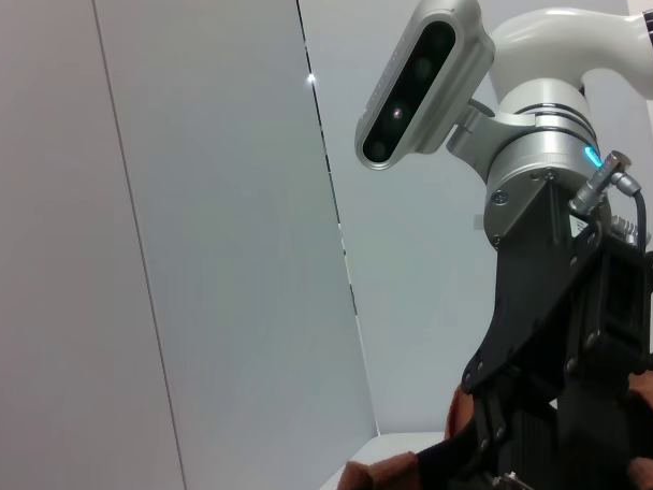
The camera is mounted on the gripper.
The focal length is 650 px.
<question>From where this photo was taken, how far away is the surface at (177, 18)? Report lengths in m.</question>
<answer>0.73 m</answer>
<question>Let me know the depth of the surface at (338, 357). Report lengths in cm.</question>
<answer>96 cm</answer>
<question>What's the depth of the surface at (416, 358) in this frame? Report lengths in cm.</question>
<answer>98 cm</answer>
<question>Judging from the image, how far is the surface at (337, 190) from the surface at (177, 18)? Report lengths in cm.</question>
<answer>37 cm</answer>
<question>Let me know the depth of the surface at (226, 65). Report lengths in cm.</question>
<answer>81 cm</answer>
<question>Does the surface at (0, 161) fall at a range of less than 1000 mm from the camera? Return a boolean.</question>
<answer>true</answer>
